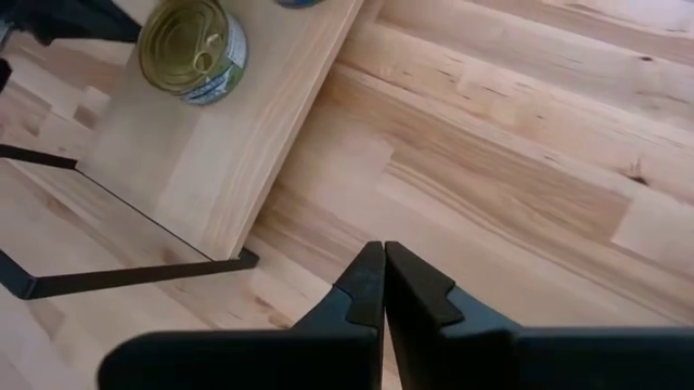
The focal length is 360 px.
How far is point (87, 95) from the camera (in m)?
0.411
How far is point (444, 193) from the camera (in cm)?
28.3
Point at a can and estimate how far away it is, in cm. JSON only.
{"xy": [191, 43], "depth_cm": 28.2}
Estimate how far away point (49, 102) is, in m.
0.427
